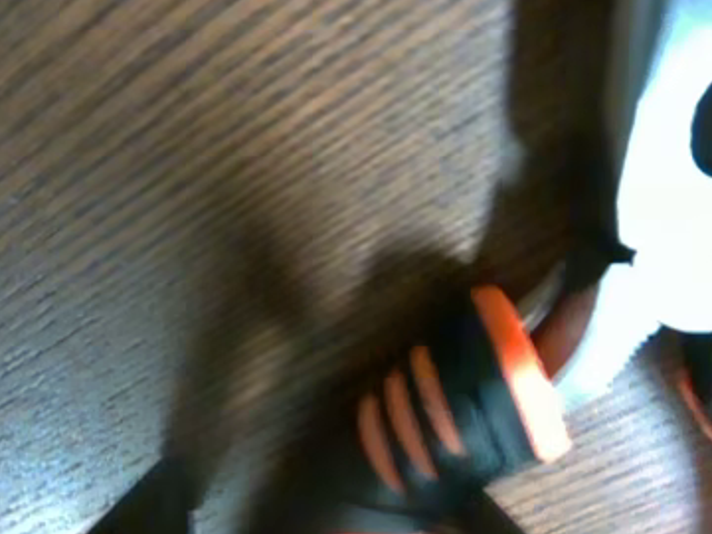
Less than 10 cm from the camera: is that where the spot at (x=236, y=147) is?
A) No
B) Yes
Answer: B
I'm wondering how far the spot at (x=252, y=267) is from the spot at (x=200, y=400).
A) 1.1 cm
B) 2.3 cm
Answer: B
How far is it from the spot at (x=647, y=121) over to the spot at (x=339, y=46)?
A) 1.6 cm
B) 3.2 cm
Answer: B
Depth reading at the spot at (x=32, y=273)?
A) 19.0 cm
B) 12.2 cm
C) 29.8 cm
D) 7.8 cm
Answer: D
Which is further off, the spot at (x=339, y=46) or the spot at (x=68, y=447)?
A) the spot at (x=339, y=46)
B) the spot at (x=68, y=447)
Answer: B
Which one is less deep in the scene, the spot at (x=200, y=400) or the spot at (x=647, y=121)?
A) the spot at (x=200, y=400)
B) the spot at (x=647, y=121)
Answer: B
